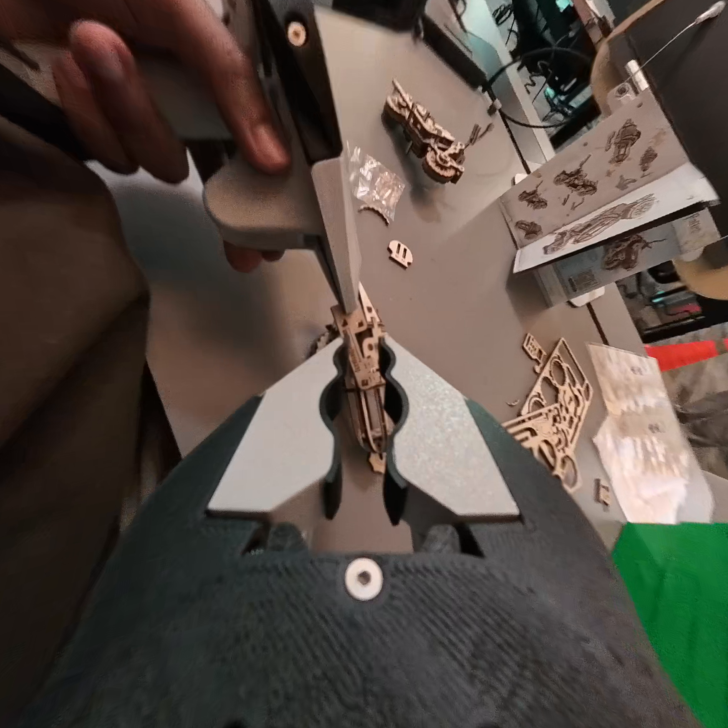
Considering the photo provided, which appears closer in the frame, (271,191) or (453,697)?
(453,697)

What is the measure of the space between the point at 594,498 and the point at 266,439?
0.42 m

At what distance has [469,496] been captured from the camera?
6.6 cm

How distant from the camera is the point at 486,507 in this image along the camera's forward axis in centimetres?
6.4

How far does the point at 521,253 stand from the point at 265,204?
1.191 feet

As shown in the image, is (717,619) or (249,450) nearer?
(249,450)

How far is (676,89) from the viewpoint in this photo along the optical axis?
1.081 ft

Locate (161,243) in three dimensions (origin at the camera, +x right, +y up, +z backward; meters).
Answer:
(-0.118, 0.071, -0.182)

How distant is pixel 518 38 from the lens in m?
1.72

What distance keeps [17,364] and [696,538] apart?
0.52m

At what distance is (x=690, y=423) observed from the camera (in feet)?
6.91

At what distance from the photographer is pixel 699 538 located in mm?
306

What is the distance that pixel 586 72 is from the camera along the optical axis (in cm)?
158.0

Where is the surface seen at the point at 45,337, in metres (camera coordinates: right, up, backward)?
(-0.110, 0.009, -0.108)

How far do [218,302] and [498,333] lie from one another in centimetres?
28.1

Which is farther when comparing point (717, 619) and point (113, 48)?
point (717, 619)

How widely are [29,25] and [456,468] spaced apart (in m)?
0.21

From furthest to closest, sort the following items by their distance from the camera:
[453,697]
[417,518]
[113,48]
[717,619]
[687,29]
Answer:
[687,29], [717,619], [113,48], [417,518], [453,697]

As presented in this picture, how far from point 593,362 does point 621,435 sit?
10.8cm

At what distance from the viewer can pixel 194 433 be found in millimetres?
165

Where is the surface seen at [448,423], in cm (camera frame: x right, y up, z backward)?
(2.4, -1.6, -8.5)

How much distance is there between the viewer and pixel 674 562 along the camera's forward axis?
0.29 metres

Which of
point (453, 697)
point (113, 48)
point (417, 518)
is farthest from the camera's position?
point (113, 48)
